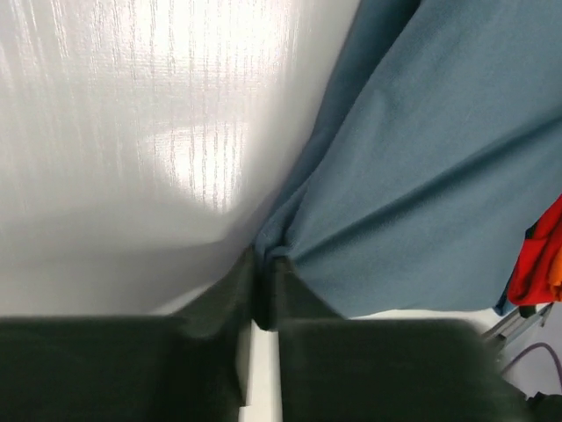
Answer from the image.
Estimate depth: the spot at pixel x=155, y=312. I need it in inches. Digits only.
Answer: 5.3
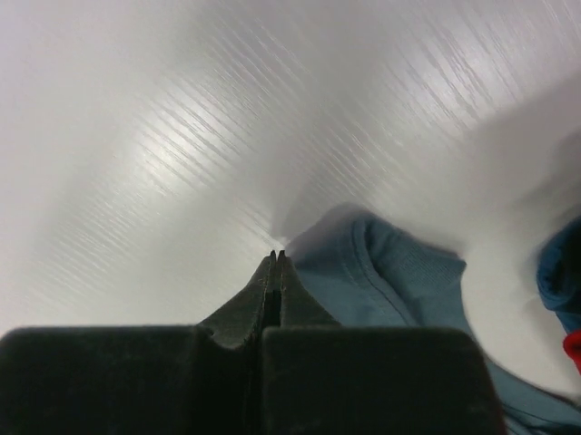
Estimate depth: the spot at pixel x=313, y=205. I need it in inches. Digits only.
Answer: 5.9
